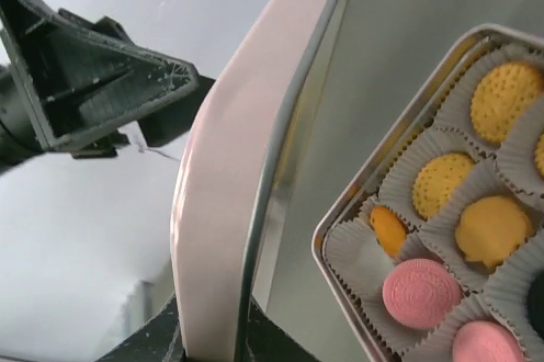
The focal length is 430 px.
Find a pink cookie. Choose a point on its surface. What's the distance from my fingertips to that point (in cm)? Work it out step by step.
Where the fingertips would meet: at (215, 287), depth ≈ 14.9 cm
Pink cookie: at (419, 291), depth ≈ 26.2 cm
Ahead = object depth - fingertip depth = 26.2 - 14.9 = 11.3 cm
Right of the fingertips ≈ 12.2 cm
Down from the fingertips ≈ 1.8 cm
Distance = sqrt(ahead^2 + right^2 + down^2) = sqrt(11.3^2 + 12.2^2 + 1.8^2) = 16.7 cm
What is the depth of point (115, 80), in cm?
22.6
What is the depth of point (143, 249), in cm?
81.5
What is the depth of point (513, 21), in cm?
29.7
